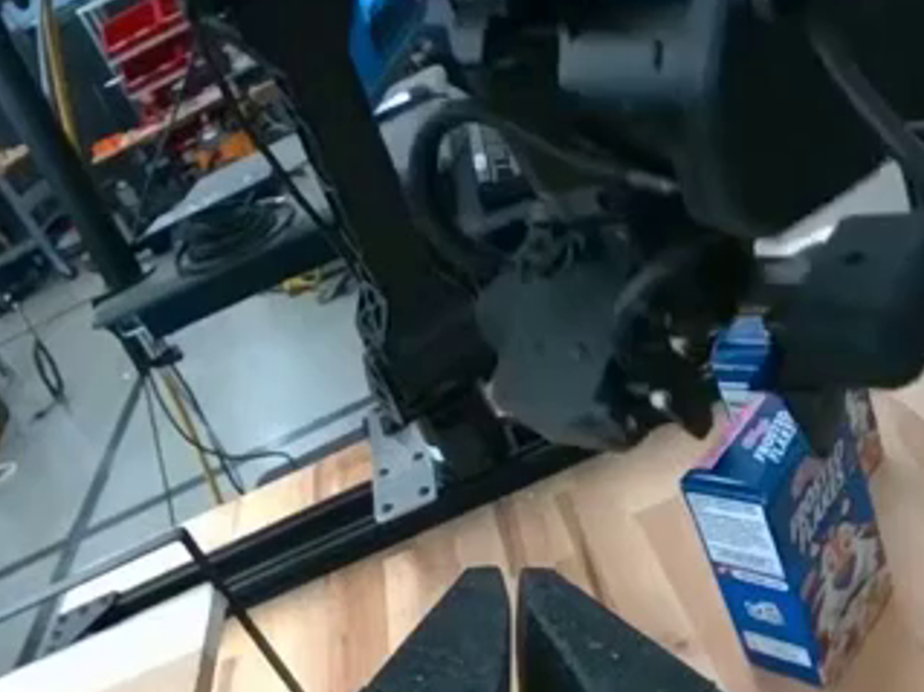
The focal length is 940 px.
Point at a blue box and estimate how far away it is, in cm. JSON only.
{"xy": [780, 505], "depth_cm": 38.8}
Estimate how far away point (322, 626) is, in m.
0.649
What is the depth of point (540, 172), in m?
0.309
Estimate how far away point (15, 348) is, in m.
5.200
